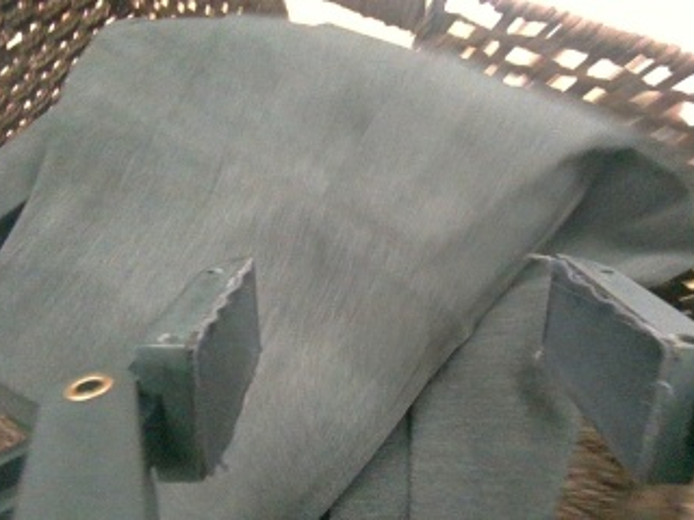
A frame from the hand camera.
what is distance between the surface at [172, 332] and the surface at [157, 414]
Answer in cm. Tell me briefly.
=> It's about 1.2 cm.
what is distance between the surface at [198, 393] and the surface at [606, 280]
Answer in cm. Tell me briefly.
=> It's about 7.5 cm.
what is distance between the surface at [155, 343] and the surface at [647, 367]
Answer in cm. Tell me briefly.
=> It's about 7.4 cm.
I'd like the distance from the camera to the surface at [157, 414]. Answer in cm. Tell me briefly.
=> 6.7 cm, roughly.
